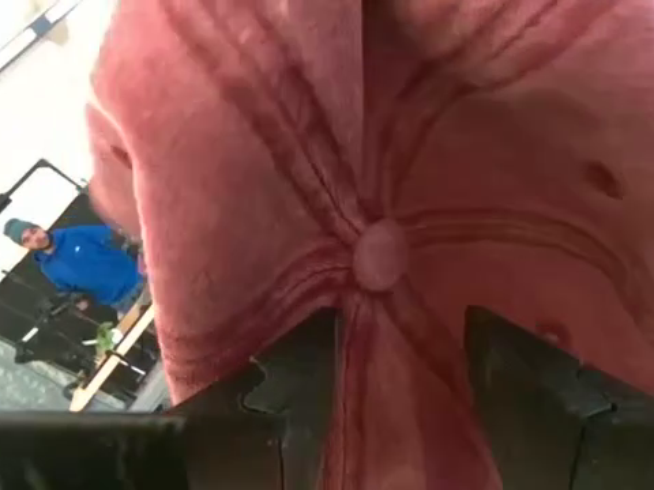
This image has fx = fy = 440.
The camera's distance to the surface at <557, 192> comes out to 10 cm.
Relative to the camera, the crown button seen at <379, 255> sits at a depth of 11 cm.
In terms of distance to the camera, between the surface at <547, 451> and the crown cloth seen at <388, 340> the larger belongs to the crown cloth seen at <388, 340>.
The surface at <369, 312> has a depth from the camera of 11 cm.
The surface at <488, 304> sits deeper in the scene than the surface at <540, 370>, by 4 cm.
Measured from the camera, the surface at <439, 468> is 10 cm away.
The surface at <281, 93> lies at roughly 9 cm from the camera.
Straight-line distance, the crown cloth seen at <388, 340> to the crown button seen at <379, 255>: 2 cm.
